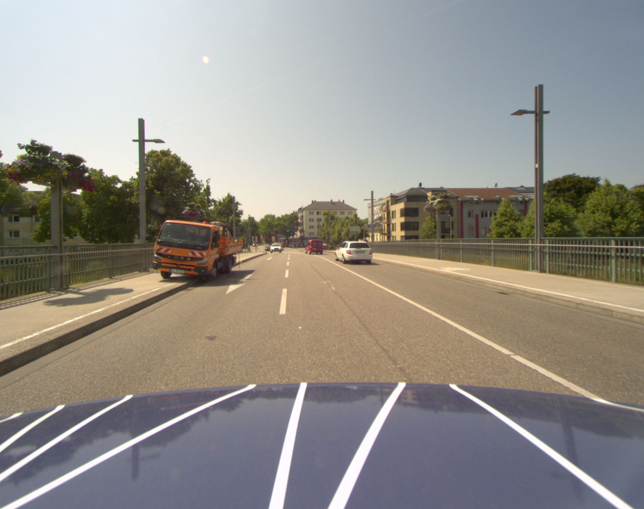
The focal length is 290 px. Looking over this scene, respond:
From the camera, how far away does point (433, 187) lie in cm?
6301

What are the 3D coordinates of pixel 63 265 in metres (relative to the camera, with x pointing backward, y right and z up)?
(-8.21, -7.73, -0.33)

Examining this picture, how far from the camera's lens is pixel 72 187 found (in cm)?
815

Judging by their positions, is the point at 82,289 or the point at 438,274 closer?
the point at 82,289

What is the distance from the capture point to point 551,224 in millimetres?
34279

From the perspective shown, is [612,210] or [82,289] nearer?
[82,289]

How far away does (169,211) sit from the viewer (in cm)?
4131

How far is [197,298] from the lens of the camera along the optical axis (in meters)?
8.33

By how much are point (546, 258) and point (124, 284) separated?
1521 cm

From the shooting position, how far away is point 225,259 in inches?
527

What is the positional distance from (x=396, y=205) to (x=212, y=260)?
54.9 meters

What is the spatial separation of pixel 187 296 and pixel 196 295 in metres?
0.32

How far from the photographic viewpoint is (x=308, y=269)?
16.0 meters

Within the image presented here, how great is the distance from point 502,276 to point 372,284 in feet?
17.4

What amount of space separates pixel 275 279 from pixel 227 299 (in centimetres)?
407

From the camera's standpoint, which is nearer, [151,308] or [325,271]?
[151,308]

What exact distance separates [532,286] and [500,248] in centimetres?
443

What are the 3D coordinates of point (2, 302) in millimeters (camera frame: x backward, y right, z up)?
(-6407, -7472, -1124)

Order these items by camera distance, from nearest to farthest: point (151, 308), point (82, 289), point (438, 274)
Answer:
point (151, 308) < point (82, 289) < point (438, 274)

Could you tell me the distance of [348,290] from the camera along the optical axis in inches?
367

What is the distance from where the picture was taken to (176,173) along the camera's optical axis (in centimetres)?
3851

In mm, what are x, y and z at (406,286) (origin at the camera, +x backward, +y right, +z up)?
(-10254, 2866, -1066)

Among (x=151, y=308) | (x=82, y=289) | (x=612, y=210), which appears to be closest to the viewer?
(x=151, y=308)
